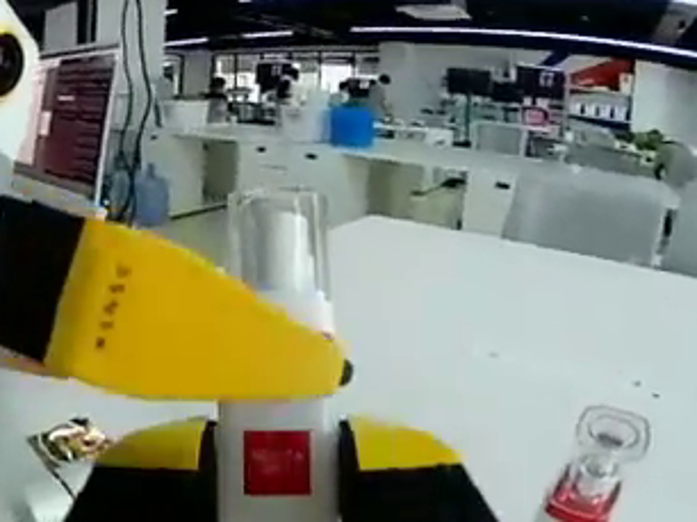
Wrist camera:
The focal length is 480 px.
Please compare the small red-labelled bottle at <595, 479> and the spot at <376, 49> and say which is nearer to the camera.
small red-labelled bottle at <595, 479>
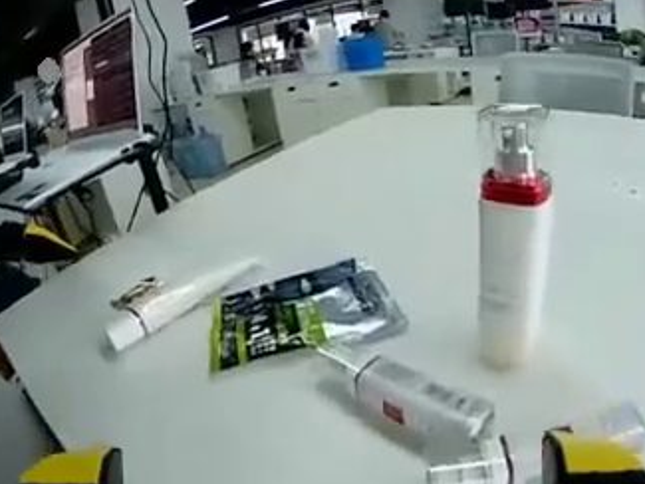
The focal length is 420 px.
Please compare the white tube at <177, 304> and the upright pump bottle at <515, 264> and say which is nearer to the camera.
upright pump bottle
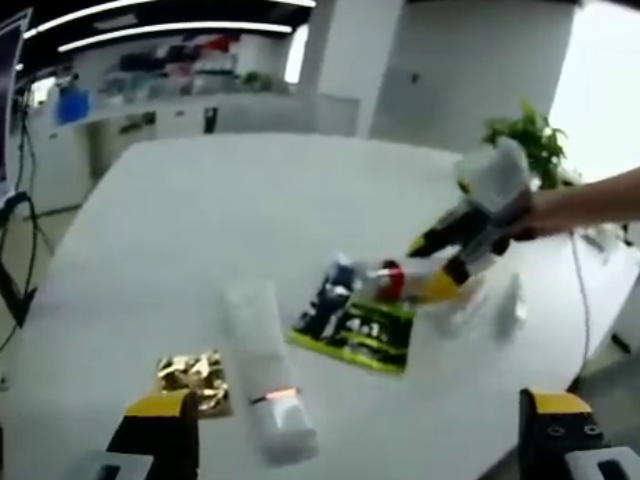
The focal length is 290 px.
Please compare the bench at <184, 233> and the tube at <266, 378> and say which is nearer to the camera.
tube
